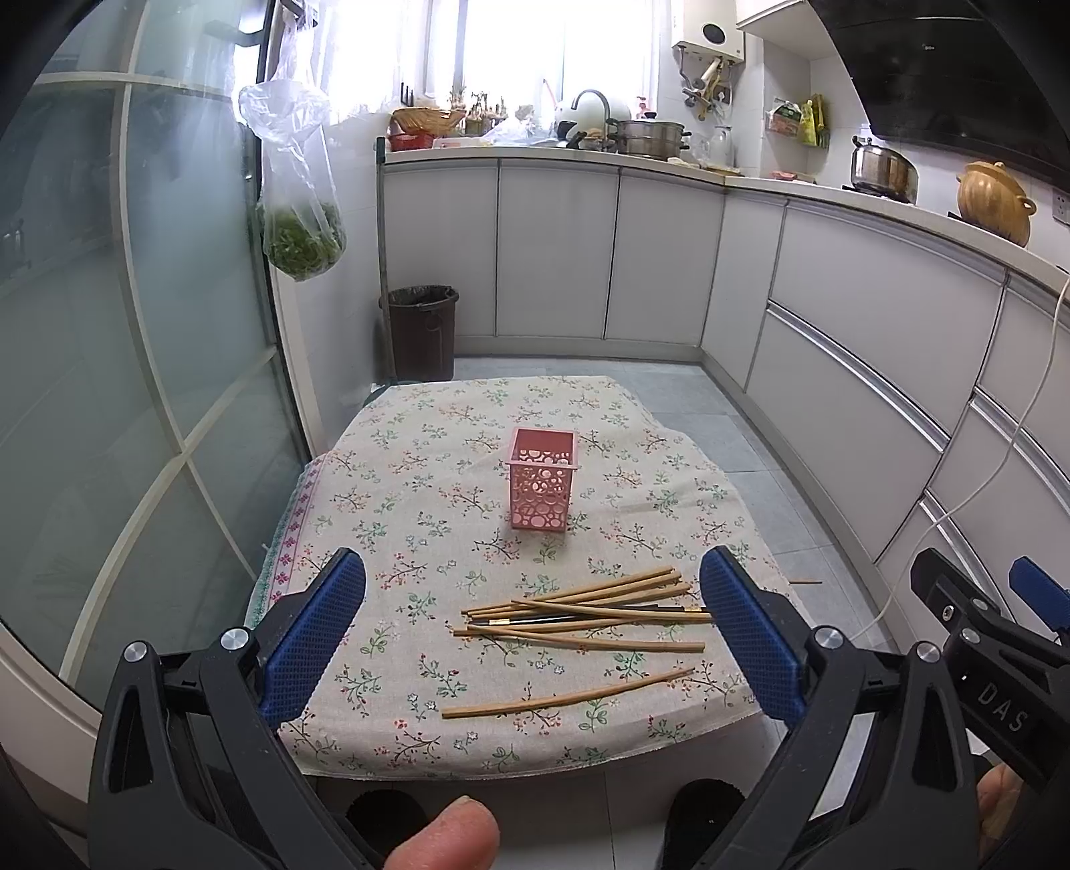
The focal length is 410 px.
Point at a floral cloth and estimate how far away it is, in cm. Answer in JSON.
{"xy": [410, 490], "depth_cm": 56.4}
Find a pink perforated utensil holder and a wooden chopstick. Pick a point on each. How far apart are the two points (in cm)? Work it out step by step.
Pink perforated utensil holder: pixel (533, 502), depth ≈ 49.4 cm
Wooden chopstick: pixel (507, 708), depth ≈ 31.7 cm
Difference in the image plane ≈ 17.0 cm
Depth difference = 49.4 − 31.7 = 17.7 cm
Distance = √(difference in the image plane² + depth difference²) = √(17.0² + 17.7²) = 24.5 cm
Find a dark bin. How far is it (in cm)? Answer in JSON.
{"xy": [421, 312], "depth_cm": 120.1}
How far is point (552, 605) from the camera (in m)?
0.410
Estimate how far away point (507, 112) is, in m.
1.523
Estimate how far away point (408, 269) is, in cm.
137.7
